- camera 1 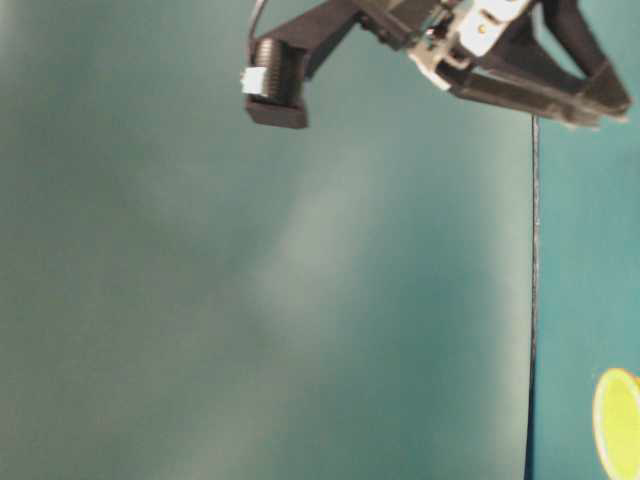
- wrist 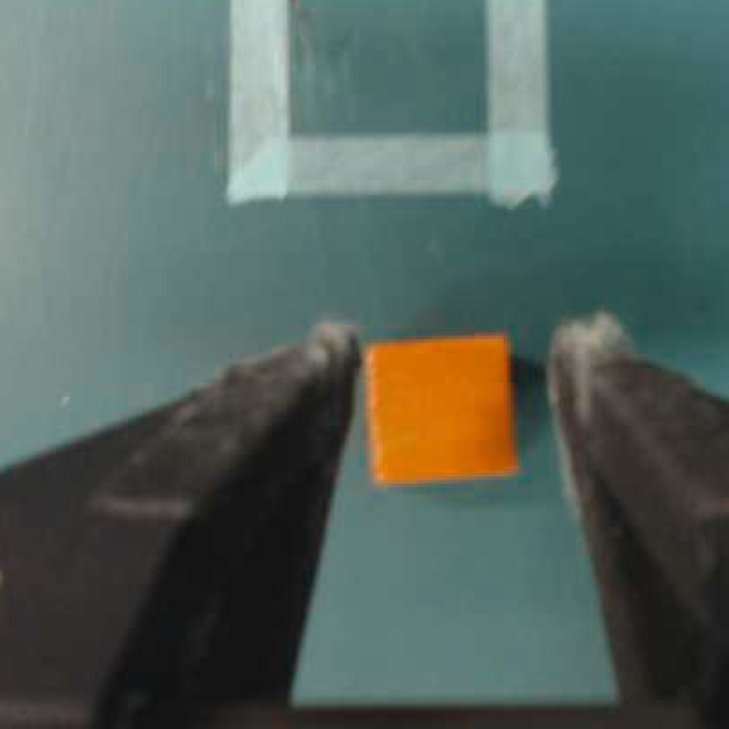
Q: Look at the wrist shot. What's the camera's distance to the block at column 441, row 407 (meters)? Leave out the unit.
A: 0.198
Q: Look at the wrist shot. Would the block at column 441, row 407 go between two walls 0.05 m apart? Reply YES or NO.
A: YES
